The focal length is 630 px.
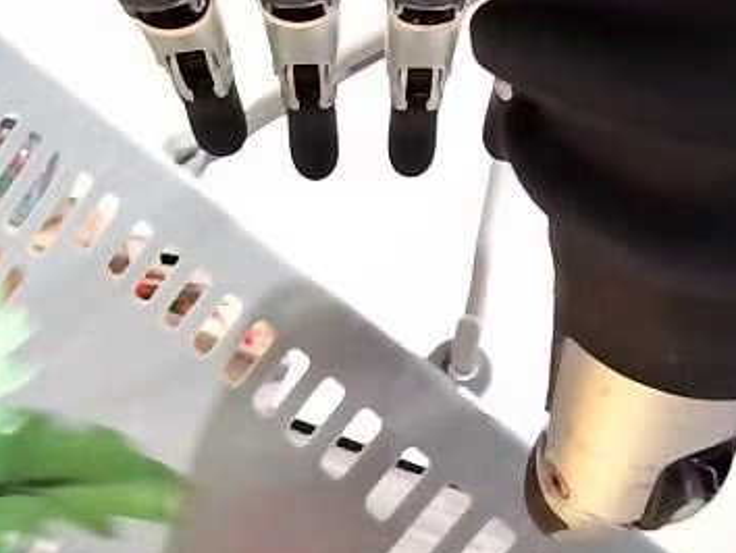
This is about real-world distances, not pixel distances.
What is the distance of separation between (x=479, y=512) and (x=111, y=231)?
133mm

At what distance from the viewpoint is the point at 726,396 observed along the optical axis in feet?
0.259

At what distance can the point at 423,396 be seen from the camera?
5.87 inches

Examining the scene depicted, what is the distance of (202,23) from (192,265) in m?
0.064

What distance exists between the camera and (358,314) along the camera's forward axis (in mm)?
158

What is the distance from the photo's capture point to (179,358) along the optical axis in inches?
6.86

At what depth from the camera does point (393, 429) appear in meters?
0.151

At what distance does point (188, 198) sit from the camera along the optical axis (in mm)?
182

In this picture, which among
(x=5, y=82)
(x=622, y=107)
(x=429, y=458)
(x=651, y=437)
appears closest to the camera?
(x=622, y=107)

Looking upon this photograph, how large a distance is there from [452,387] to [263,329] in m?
0.053

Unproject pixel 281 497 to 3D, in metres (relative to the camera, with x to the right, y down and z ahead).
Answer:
(-0.022, 0.058, 0.159)

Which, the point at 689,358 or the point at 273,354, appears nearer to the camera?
the point at 689,358

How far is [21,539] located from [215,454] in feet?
0.204

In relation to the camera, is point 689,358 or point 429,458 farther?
point 429,458

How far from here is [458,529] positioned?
0.473 ft

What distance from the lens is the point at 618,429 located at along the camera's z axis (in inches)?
3.73

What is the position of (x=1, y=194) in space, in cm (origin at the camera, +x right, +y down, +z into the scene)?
(-12.3, -2.7, 21.5)

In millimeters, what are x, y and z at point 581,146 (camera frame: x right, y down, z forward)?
(26, -16, 78)

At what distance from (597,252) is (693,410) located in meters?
0.029

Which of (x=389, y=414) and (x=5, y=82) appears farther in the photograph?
(x=5, y=82)

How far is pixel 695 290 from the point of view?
0.070 m

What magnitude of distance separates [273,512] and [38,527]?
70 millimetres

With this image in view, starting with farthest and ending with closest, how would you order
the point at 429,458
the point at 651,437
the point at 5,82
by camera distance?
1. the point at 5,82
2. the point at 429,458
3. the point at 651,437
